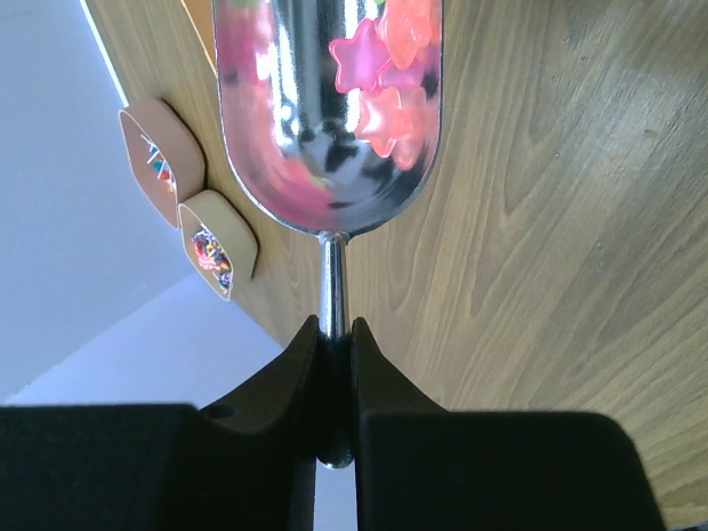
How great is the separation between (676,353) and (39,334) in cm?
83.6

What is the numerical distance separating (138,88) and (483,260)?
0.463m

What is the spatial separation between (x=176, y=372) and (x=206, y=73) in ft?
1.855

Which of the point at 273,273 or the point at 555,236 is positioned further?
the point at 273,273

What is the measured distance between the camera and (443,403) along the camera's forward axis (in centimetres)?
43.3

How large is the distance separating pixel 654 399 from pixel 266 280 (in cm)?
46.3

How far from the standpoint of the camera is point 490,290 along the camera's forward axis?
28.3cm

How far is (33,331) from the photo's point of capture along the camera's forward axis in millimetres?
706

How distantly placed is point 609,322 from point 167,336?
2.537 ft

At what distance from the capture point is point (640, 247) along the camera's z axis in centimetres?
19.4

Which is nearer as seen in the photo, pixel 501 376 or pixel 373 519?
pixel 373 519

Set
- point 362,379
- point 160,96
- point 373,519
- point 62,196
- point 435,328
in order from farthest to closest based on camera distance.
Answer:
1. point 62,196
2. point 160,96
3. point 435,328
4. point 362,379
5. point 373,519

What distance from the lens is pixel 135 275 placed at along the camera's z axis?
2.638ft

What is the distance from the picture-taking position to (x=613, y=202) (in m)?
0.191

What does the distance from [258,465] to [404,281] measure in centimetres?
31.1

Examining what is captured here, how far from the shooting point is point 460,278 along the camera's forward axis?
29.9 cm

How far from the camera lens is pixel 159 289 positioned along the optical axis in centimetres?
87.2

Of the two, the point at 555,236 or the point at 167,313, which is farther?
the point at 167,313

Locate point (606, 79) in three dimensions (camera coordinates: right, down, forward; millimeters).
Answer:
(94, -69, 165)

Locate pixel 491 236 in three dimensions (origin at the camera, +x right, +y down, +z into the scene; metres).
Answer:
(0.079, -0.016, 0.255)

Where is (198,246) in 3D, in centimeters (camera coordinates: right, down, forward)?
(-22.1, -2.7, 63.6)

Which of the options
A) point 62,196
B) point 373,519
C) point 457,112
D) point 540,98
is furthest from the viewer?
point 62,196

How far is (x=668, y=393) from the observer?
229 millimetres
